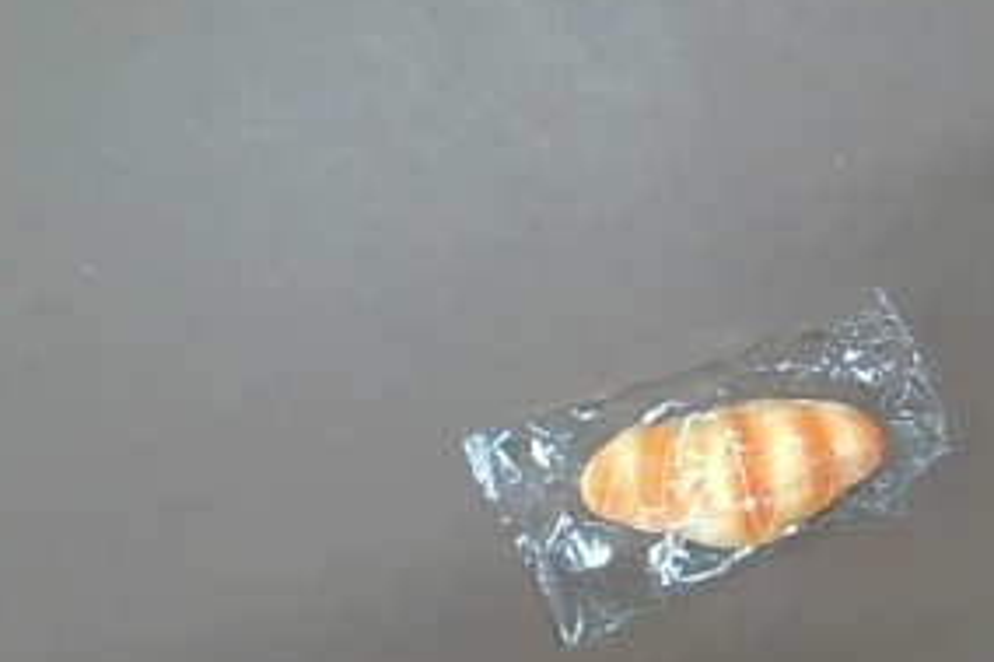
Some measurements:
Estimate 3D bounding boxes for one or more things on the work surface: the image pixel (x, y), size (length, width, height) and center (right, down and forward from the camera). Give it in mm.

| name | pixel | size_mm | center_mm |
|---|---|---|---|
| plastic wrapped bread | [621, 506] | [208, 103, 33] | [102, 63, 605] |

